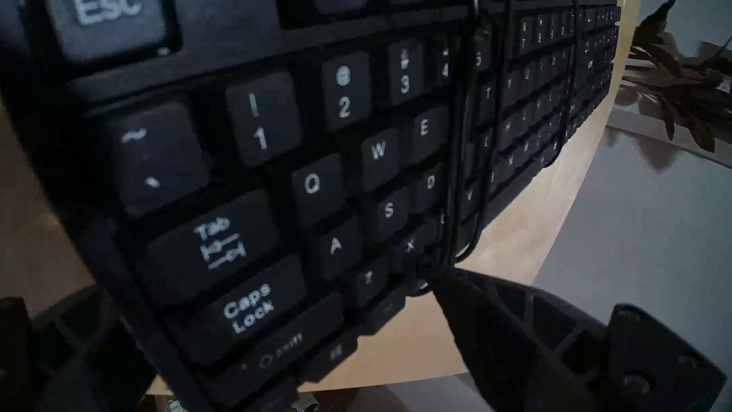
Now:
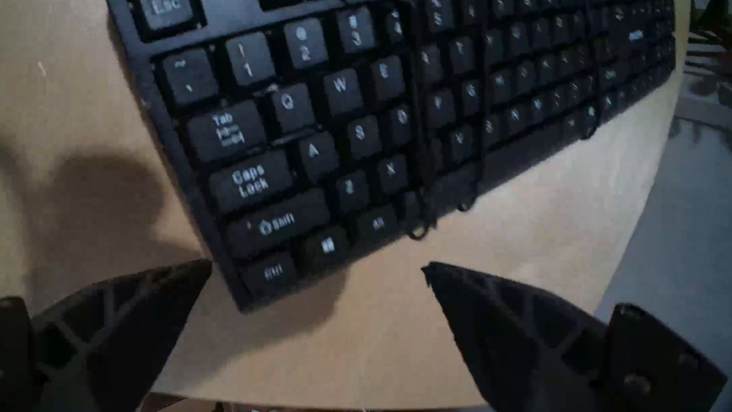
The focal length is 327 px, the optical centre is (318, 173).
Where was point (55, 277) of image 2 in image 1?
[56, 278]
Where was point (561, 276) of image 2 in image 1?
[509, 259]
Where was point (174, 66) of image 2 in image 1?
moved
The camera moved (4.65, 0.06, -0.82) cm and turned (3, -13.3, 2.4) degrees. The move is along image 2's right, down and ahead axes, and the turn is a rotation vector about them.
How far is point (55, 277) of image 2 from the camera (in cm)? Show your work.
Match in image 1: (56, 278)
Lens distortion: too large to triangulate
Depth ~ 11.7 cm
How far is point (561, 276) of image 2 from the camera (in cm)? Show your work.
Match in image 1: (509, 259)
Lens distortion: too large to triangulate
Depth ~ 26.2 cm
